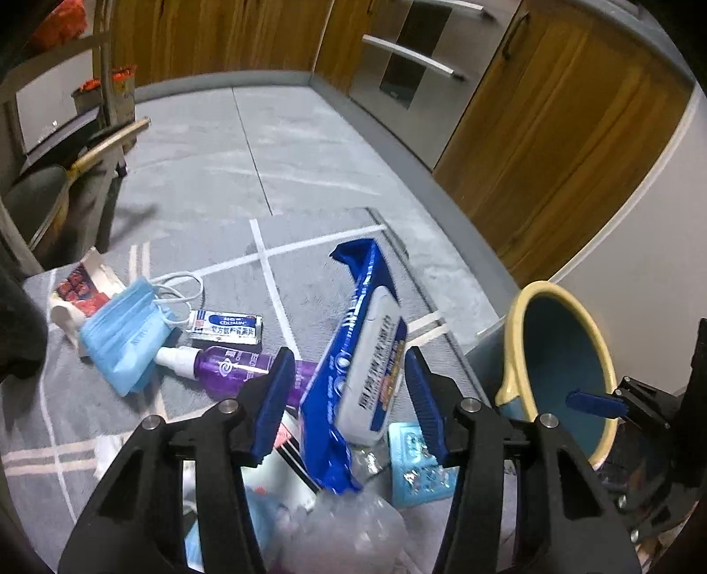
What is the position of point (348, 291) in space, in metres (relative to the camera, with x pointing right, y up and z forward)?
(-0.001, -0.002, 0.244)

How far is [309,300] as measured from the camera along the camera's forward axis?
9.04 inches

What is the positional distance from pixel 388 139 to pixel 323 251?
73.8cm

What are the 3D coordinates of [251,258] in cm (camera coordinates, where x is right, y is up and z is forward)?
(-9.0, 2.8, 23.7)

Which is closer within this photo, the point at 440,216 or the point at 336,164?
the point at 440,216

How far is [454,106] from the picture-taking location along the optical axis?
21.19 inches

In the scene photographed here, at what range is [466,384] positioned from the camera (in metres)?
0.22

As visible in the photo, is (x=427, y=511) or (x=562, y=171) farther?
(x=562, y=171)

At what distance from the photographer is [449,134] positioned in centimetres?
58.8

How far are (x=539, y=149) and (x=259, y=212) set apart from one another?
628mm

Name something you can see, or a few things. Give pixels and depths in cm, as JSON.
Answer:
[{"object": "spray bottle", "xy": [220, 366], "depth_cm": 15.8}, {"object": "tilted wipes pack", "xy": [359, 353], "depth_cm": 14.0}]

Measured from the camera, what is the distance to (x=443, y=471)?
16.4 cm

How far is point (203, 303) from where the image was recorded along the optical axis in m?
0.20

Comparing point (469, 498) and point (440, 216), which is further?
point (440, 216)

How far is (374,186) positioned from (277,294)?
626 mm

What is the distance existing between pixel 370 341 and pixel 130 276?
0.22m

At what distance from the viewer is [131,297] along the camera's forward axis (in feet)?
0.49

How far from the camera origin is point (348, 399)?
0.13m
